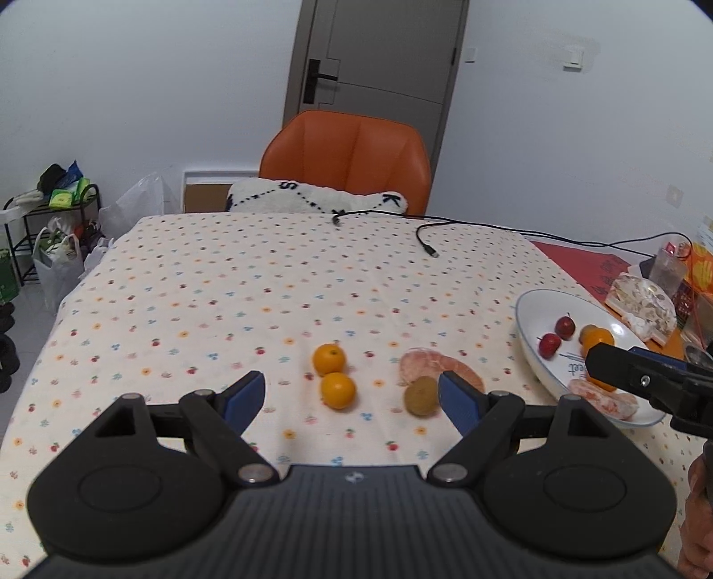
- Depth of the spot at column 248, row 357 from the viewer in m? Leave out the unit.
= 0.25
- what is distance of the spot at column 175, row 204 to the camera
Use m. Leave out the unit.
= 1.42
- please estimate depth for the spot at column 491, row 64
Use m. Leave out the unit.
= 1.21
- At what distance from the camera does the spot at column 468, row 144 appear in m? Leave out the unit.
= 1.49
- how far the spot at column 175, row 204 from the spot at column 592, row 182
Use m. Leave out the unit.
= 1.77
